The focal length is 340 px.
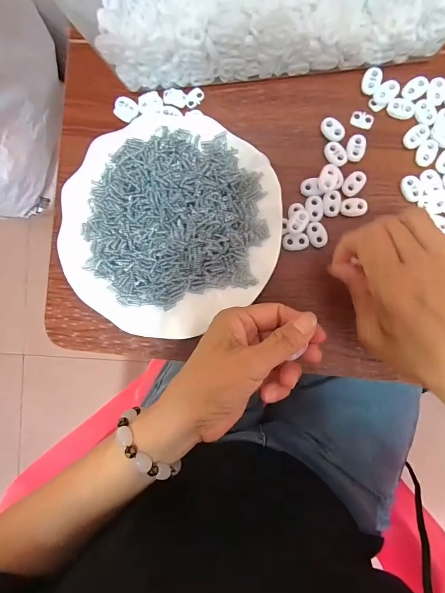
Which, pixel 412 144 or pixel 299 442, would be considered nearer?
pixel 412 144

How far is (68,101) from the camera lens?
325mm

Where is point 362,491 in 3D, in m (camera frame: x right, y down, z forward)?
(0.168, 0.233, 0.406)

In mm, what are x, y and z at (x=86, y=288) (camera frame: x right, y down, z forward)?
(-117, -7, 291)

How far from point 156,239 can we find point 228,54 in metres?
0.16

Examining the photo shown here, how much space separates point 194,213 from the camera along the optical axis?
290 mm

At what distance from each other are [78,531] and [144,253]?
0.21m

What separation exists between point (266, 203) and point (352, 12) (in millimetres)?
166

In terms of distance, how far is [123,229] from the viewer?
29.7cm

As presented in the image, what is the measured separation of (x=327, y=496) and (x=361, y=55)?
442mm

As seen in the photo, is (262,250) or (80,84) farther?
(80,84)

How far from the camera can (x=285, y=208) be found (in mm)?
299

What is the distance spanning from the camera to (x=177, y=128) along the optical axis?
0.961 ft

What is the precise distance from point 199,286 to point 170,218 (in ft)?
0.21

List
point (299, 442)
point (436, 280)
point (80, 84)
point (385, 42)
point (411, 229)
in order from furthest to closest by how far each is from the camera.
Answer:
point (299, 442), point (80, 84), point (385, 42), point (411, 229), point (436, 280)

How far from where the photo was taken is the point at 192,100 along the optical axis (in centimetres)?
30.9

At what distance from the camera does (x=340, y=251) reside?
249 millimetres

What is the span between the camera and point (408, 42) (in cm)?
26.9

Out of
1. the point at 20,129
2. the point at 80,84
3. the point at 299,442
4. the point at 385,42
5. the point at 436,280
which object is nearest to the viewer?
the point at 436,280

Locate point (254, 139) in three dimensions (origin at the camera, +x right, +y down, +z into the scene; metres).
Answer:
(0.030, -0.144, 0.312)

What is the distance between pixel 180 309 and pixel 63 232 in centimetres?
12.1

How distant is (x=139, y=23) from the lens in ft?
0.86

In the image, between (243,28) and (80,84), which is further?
(80,84)
